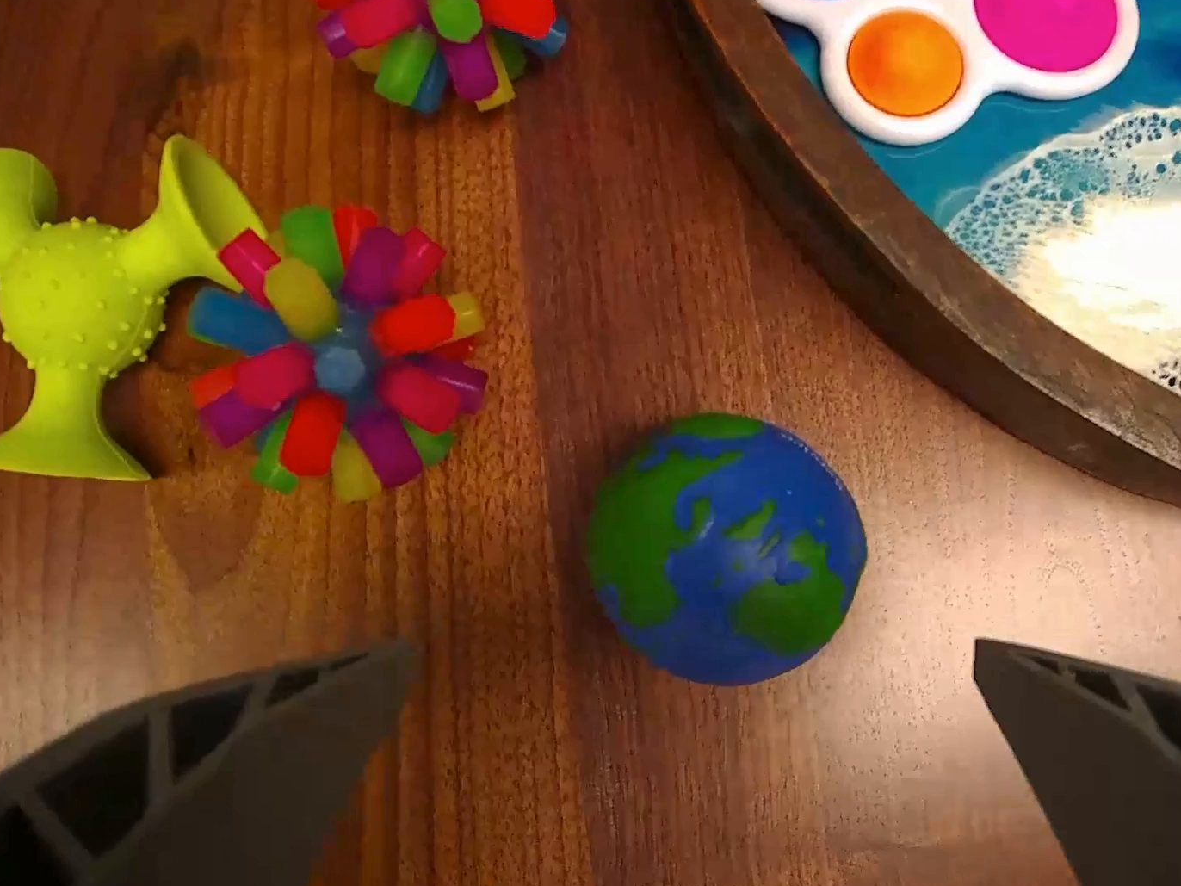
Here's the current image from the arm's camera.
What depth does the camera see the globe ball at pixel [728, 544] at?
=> Approximately 0.172 m.
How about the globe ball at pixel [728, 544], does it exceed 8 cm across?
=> no
